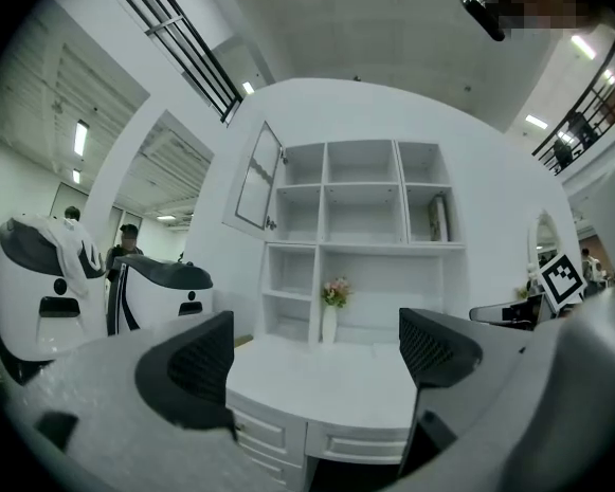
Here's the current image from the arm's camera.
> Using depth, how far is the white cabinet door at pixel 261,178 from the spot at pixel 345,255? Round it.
That's roughly 63 cm.
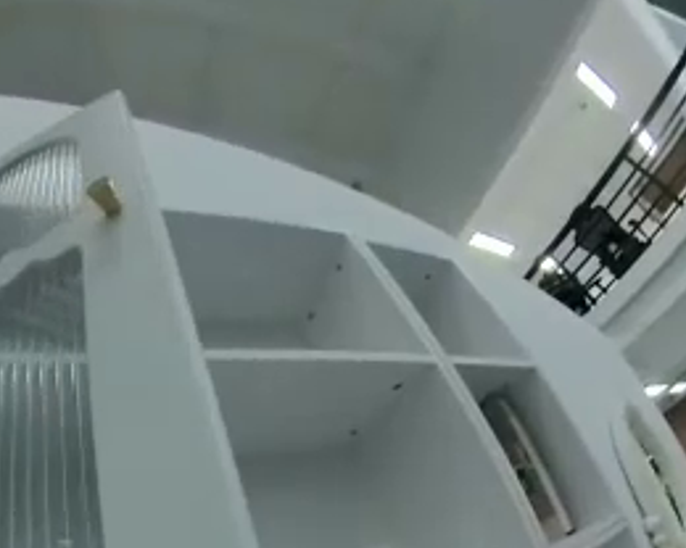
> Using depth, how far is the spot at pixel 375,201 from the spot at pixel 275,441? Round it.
That's roughly 150 cm.
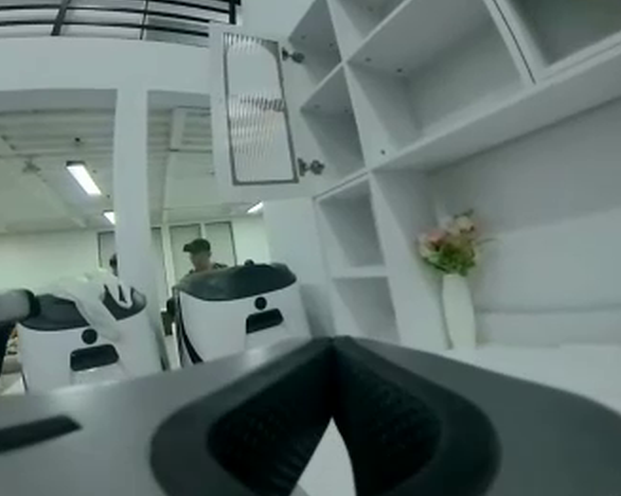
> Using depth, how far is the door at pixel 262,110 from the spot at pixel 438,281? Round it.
That's roughly 75 cm.
